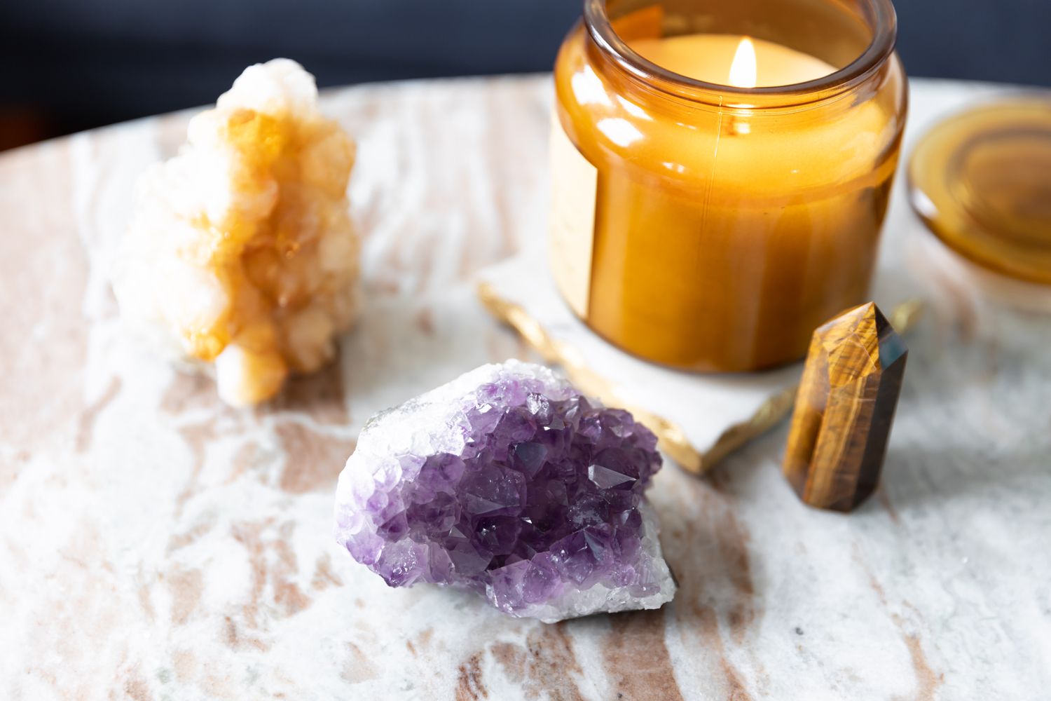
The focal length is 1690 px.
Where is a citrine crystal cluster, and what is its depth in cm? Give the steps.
Position in the image: (246, 239)
Edges: (221, 393), (281, 59)
Span in pixels = sqrt((281 - 221)^2 + (393 - 59)^2) = 339 px
Real span ≈ 8.3 cm
Depth = focal length * real span / span in pixels = 1690 * 8.3 / 339 = 41.4 cm
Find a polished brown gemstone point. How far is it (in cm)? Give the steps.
Position in the image: (845, 410)
Edges: (822, 507), (870, 303)
Span in pixels = sqrt((870 - 822)^2 + (507 - 303)^2) = 210 px
Real span ≈ 4.8 cm
Depth = focal length * real span / span in pixels = 1690 * 4.8 / 210 = 38.6 cm
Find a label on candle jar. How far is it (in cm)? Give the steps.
Position in the image: (571, 219)
Edges: (556, 111), (579, 315)
Span in pixels = sqrt((579 - 556)^2 + (315 - 111)^2) = 205 px
Real span ≈ 5.1 cm
Depth = focal length * real span / span in pixels = 1690 * 5.1 / 205 = 42.0 cm
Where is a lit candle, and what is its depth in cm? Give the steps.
Position in the image: (719, 197)
Edges: (555, 216), (892, 174)
Span in pixels = sqrt((892 - 555)^2 + (216 - 174)^2) = 340 px
Real span ≈ 8.1 cm
Depth = focal length * real span / span in pixels = 1690 * 8.1 / 340 = 40.3 cm
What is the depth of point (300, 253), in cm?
42.5
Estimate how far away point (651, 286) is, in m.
0.411
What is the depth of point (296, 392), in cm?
44.2
